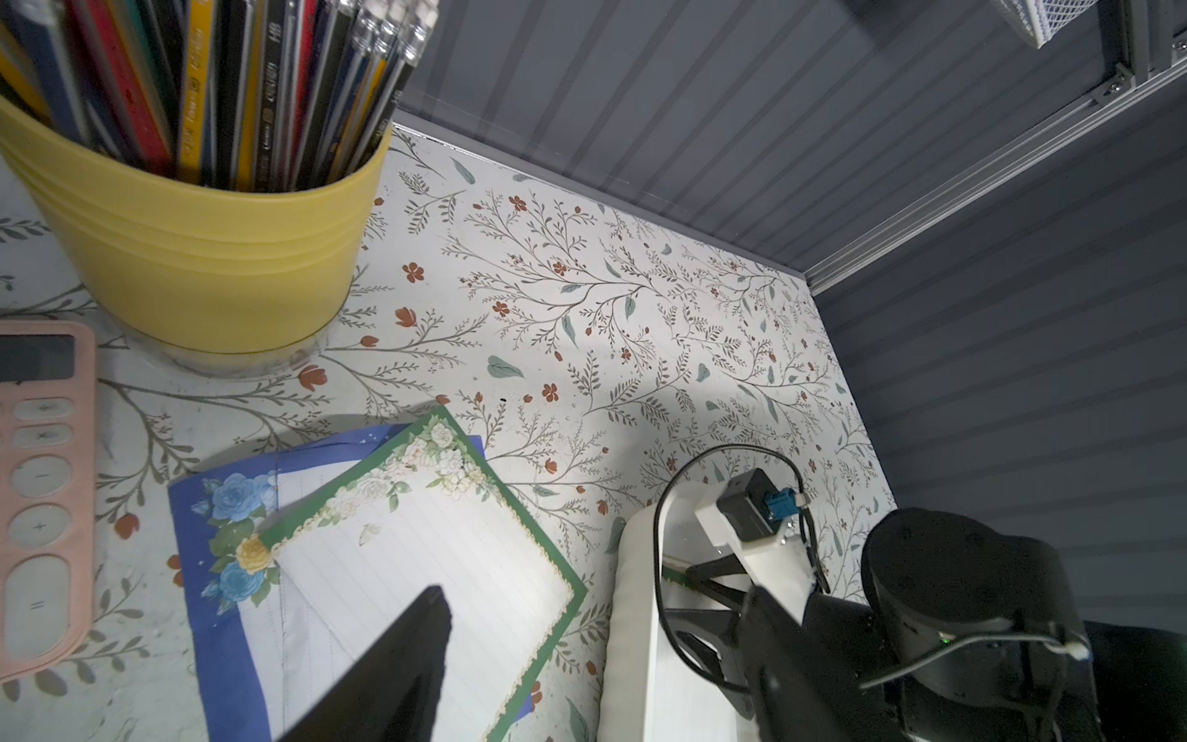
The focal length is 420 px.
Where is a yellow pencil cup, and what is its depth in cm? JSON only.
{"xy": [224, 271], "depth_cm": 15.1}
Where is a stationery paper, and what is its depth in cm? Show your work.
Position in the image: (418, 521)
Edges: (348, 471), (525, 696)
Apparent span = √((525 - 348)² + (696 - 471)²) = 286 px
Real span ≈ 16.9 cm
Depth = focal length × real span / apparent span = 420 × 16.9 / 286 = 24.8 cm
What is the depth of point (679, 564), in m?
0.338
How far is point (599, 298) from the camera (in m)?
0.439
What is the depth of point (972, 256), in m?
0.660
